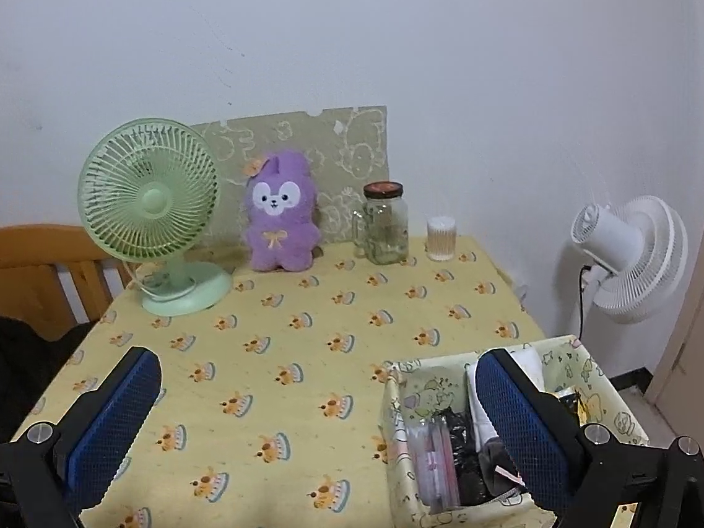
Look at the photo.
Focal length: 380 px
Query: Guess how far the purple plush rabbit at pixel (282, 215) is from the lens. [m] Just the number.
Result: 0.687
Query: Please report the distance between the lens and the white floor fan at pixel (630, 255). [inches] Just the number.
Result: 23.3
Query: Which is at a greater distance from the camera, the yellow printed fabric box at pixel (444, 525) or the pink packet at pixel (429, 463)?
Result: pink packet
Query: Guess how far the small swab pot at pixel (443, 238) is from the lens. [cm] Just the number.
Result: 67.9
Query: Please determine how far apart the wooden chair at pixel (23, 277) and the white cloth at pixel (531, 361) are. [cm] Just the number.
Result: 115.4
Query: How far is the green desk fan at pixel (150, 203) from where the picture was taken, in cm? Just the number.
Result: 48.7
